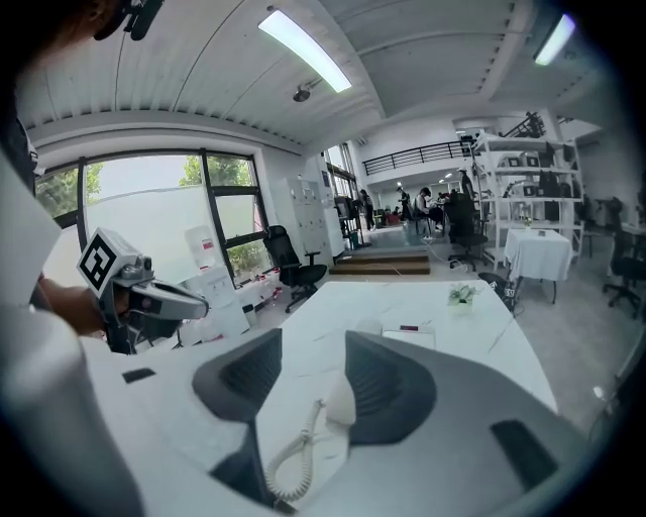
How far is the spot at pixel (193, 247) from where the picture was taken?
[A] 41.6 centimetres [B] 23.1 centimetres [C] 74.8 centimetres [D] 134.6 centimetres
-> D
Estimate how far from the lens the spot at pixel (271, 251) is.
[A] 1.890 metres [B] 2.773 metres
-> A
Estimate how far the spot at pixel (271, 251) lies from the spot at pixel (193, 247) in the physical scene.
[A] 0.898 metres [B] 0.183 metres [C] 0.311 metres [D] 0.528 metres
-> A
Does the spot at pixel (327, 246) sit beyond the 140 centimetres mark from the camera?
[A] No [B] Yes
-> B
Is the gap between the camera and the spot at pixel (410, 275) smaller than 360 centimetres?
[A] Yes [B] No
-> A
